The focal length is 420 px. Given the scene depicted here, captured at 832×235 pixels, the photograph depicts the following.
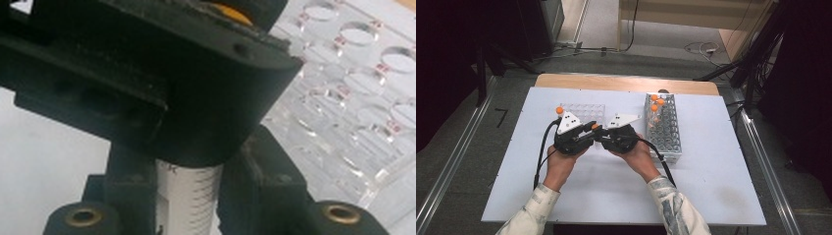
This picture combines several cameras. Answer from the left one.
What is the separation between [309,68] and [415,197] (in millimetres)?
93

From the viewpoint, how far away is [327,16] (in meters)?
0.222

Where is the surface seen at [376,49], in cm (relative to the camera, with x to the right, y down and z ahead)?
(7.5, -3.0, 20.4)

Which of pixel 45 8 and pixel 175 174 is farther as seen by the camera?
pixel 175 174

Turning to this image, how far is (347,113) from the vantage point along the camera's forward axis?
17.5 cm

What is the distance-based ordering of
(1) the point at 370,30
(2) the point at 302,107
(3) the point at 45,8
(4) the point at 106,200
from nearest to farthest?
(3) the point at 45,8 → (4) the point at 106,200 → (2) the point at 302,107 → (1) the point at 370,30

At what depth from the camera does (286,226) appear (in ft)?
0.292

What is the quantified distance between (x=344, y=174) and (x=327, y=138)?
0.015m

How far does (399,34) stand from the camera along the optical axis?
212mm

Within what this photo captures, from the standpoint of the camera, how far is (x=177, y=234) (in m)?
0.112

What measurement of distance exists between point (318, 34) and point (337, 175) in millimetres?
77

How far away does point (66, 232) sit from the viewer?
0.073 m

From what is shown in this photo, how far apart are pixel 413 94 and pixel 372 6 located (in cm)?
19.9

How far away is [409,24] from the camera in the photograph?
34.5cm

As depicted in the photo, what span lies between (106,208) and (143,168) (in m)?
0.013

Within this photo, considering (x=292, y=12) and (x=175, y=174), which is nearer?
(x=175, y=174)

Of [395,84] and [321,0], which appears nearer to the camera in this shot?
[395,84]

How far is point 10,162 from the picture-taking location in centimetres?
23.4

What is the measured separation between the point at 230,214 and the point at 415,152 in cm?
9.0

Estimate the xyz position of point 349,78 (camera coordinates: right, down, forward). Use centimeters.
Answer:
(5.9, -1.6, 19.0)

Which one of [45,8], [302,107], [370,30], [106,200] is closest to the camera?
[45,8]

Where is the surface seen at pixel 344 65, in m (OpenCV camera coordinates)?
(0.059, -0.022, 0.196)

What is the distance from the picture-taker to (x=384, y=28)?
215mm
